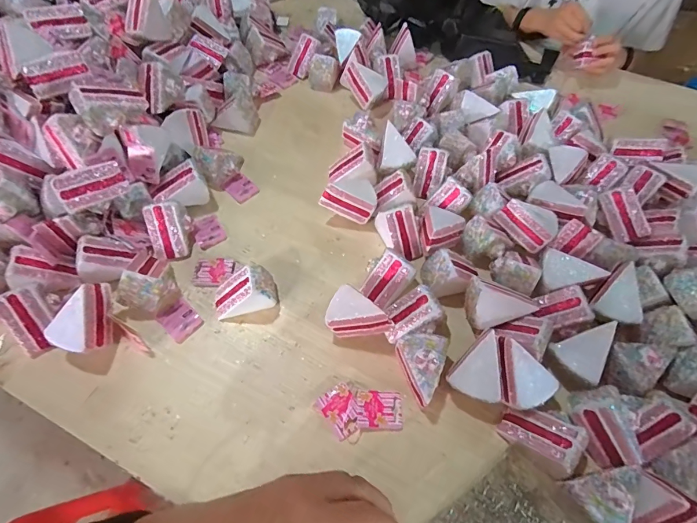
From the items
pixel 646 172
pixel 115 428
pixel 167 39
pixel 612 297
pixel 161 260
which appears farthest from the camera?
pixel 167 39

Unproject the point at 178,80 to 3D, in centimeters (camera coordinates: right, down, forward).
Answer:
(-32.8, -34.9, 71.9)

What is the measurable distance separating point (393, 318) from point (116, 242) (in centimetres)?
45.4

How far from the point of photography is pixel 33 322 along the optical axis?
1.732 ft

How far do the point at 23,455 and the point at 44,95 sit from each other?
114.8cm

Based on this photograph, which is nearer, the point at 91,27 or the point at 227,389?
the point at 227,389

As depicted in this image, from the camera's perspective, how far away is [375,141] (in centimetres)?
72.3

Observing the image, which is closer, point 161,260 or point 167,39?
point 161,260

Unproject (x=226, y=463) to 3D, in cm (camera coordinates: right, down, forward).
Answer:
(-15.4, 25.5, 47.0)

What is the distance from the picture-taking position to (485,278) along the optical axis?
0.624 metres

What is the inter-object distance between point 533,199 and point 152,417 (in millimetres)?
679

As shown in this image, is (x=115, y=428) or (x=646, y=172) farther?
(x=646, y=172)

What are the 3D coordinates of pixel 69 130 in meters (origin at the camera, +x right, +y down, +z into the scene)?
(-0.435, -0.205, 0.581)

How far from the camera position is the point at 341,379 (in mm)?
529

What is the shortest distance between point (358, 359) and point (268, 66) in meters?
0.753

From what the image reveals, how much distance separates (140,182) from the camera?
0.625 m

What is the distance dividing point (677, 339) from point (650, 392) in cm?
10.1

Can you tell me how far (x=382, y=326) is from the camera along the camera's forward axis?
511 mm

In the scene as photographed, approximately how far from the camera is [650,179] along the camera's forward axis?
2.256ft

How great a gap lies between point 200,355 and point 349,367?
21.7cm

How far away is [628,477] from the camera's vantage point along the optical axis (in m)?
0.425

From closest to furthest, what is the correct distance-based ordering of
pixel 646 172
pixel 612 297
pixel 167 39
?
pixel 612 297 → pixel 646 172 → pixel 167 39

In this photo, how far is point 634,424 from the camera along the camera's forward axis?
45.2 cm
